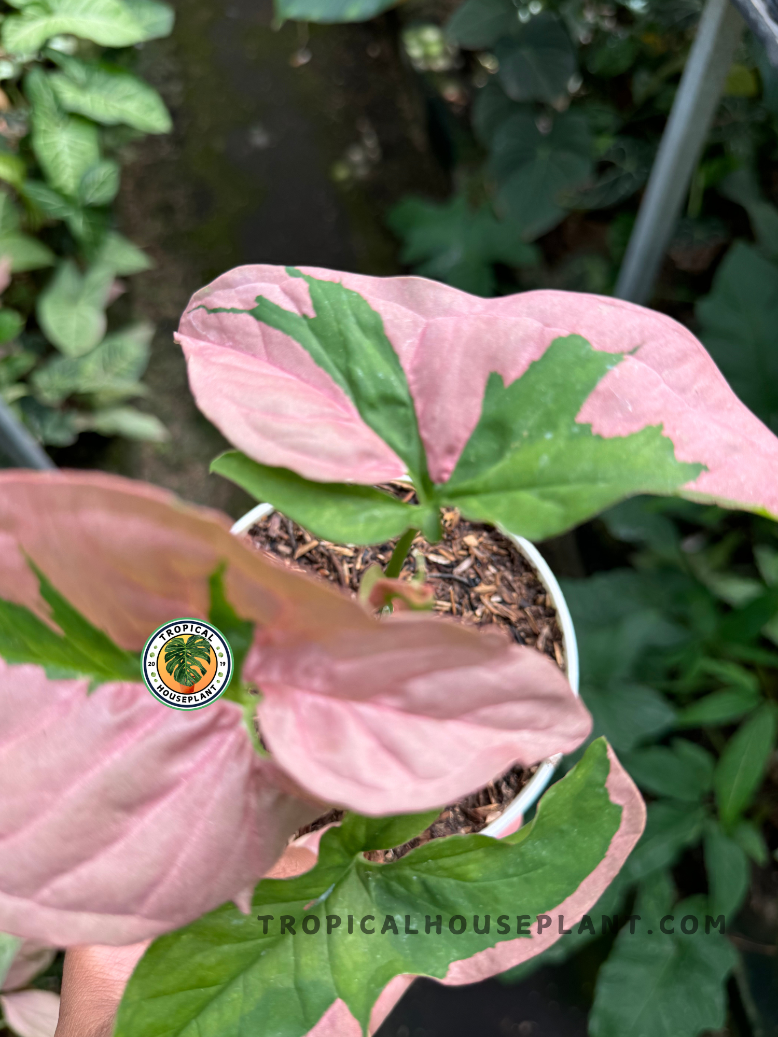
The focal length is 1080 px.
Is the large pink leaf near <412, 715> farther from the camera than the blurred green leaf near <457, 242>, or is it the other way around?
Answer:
blurred green leaf
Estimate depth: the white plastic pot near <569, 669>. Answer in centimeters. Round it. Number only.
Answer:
36
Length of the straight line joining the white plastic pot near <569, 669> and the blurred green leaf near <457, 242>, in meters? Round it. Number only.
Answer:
0.42
